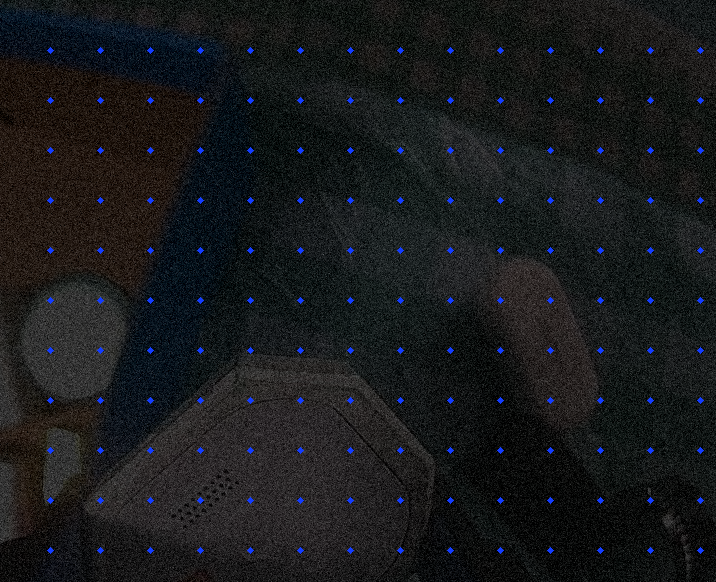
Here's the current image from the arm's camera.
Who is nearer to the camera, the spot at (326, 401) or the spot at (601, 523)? The spot at (326, 401).
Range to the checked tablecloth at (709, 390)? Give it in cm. Approximately 26.4 cm.
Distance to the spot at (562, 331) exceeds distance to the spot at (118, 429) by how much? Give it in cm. Approximately 9.2 cm.
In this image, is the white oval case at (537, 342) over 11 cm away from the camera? Yes.
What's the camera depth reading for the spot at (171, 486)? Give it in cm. Approximately 9.6 cm.
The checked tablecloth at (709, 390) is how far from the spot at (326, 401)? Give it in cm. Approximately 25.1 cm.
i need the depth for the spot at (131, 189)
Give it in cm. Approximately 24.7 cm.
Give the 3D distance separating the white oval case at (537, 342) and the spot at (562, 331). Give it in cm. Approximately 1.3 cm.
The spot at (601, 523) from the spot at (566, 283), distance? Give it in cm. Approximately 10.8 cm.
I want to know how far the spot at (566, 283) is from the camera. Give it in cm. Approximately 26.4 cm.
